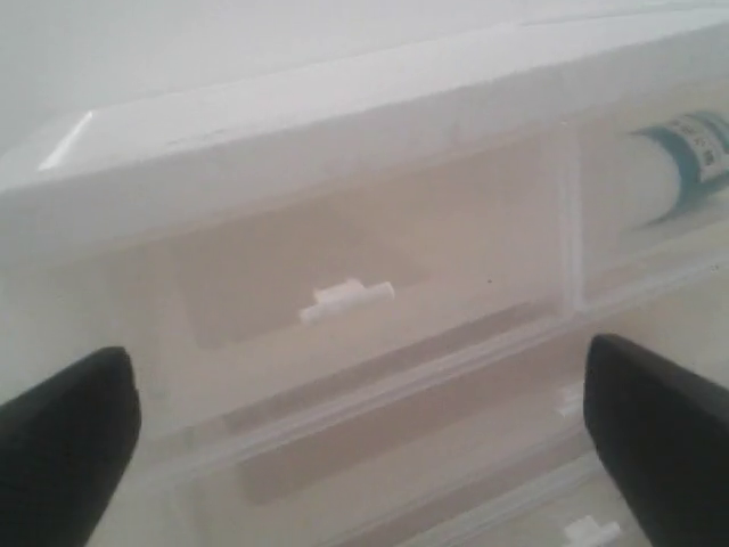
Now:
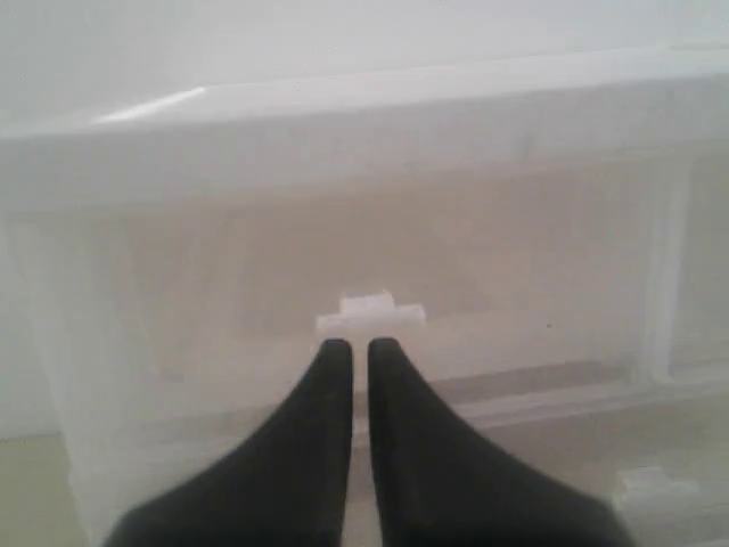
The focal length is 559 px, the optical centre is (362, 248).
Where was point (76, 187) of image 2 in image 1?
[56, 232]
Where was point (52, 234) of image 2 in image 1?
[23, 282]
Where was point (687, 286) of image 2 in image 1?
[586, 230]
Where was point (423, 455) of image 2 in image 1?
on the gripper
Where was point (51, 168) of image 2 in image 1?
[28, 217]
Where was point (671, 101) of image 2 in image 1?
[559, 81]
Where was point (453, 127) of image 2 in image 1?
[394, 125]
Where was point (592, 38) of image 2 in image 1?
[457, 20]
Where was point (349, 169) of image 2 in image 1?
[310, 175]
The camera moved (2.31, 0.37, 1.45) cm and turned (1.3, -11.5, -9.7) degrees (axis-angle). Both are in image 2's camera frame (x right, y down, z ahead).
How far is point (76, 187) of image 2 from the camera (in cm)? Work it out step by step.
In image 1: (56, 232)
Lens distortion: small
Corrected for the turn = (56, 232) rotated by (-1.3, 11.5, 9.7) degrees = (194, 207)
Disparity in x = 194 - 76 = 118 px
Pixels from centre = 194 - 362 = -168 px
Depth = (focal length × move right - pixels from centre × move ahead) / disparity = (559 × 2.31 - (-168) × 1.45) / 118 = (1291.29 - (-243.6)) / 118 = 1534.89 / 118 = 13.0 cm
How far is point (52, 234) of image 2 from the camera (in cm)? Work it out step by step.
In image 1: (23, 282)
Lens distortion: small
Corrected for the turn = (23, 282) rotated by (-1.3, 11.5, 9.7) degrees = (159, 248)
Disparity in x = 159 - 52 = 107 px
Pixels from centre = 159 - 362 = -203 px
Depth = (focal length × move right - pixels from centre × move ahead) / disparity = (559 × 2.31 - (-203) × 1.45) / 107 = (1291.29 - (-294.35)) / 107 = 1585.64 / 107 = 14.8 cm
